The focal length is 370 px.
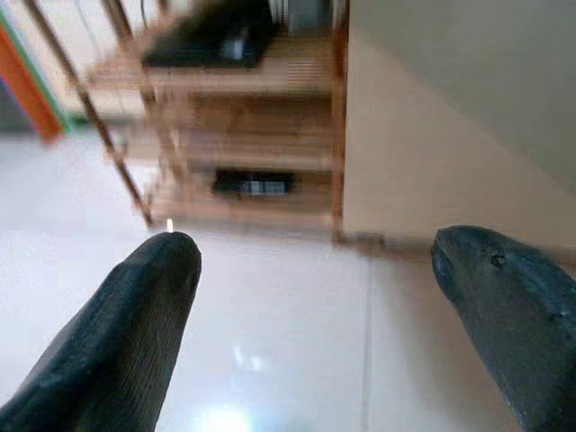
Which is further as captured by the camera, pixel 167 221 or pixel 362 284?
pixel 167 221

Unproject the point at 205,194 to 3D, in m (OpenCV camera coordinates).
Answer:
(-0.244, -0.046, 1.076)

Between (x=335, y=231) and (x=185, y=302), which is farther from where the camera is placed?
(x=335, y=231)

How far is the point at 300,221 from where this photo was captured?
36.75 inches

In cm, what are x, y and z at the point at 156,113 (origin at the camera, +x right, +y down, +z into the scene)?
(-35.5, -25.9, 98.0)

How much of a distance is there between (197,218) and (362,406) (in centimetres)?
65.3

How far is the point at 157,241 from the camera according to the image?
8.7 centimetres

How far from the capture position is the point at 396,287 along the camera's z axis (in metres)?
0.844

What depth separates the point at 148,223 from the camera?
1.066 m

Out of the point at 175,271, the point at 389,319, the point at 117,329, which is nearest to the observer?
the point at 117,329

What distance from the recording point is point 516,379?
0.071 meters

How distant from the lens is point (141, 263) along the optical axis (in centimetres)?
7.6

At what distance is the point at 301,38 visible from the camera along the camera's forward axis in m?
0.786

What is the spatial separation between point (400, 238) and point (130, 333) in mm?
828

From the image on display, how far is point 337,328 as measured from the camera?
2.597 ft

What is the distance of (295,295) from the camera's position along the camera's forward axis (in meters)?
0.852

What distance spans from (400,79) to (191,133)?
55.2 cm

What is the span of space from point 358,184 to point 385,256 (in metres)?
0.240

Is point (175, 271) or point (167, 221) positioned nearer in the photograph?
point (175, 271)

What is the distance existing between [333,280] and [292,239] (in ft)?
0.542

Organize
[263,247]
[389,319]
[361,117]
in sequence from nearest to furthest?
[361,117] → [389,319] → [263,247]

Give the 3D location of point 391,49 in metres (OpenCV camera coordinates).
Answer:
(0.158, -0.246, 0.561)
